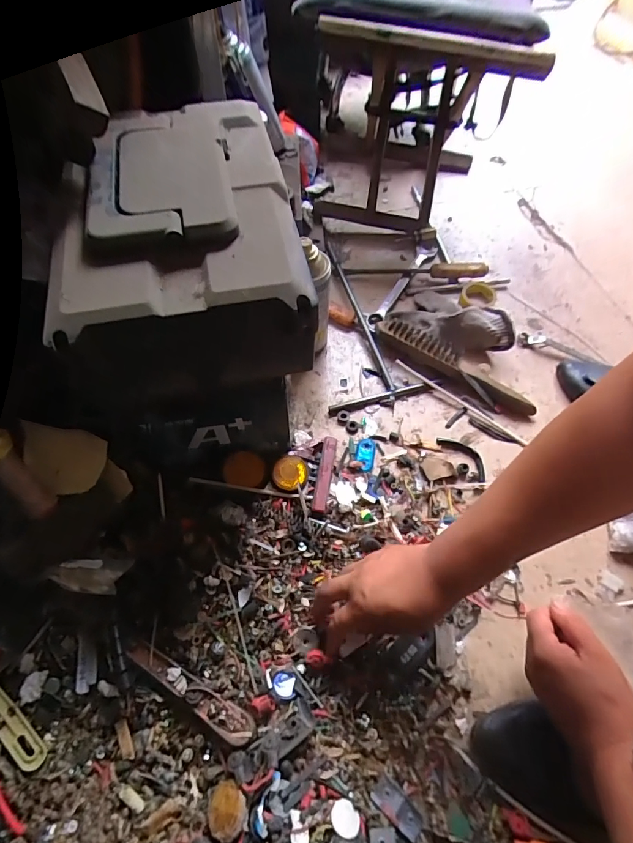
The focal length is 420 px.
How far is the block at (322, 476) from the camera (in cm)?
53.3
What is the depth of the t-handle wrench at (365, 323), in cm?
67.7
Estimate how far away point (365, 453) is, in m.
0.56
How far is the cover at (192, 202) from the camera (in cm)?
37.1
